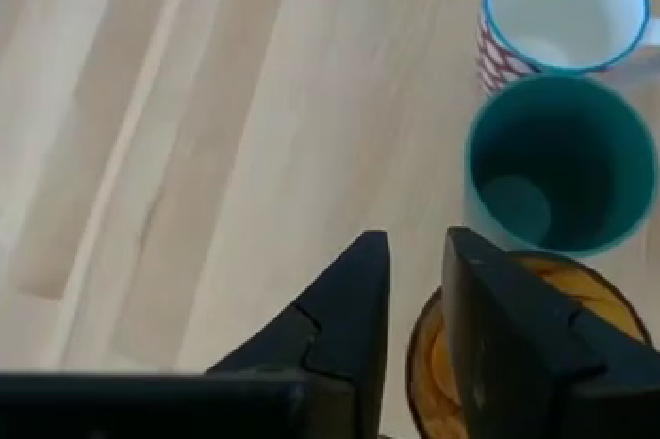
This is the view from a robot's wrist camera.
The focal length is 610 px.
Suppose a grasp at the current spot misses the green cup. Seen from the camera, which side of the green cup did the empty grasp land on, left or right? Left
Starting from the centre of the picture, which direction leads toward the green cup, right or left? Right
